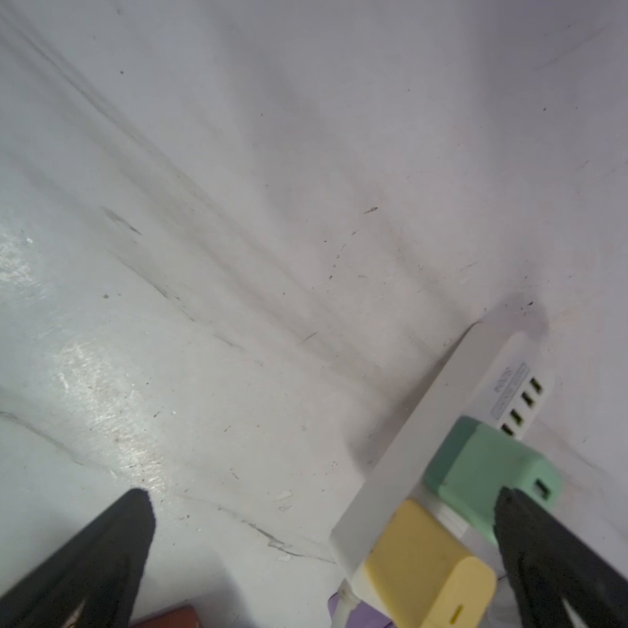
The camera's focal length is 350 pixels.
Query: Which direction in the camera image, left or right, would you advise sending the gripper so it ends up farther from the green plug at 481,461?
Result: left
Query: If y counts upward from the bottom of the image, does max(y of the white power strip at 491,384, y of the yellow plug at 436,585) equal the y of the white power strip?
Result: yes
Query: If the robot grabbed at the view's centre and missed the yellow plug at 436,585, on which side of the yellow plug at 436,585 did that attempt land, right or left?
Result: left
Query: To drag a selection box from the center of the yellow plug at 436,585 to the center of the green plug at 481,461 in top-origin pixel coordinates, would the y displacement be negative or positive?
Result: negative
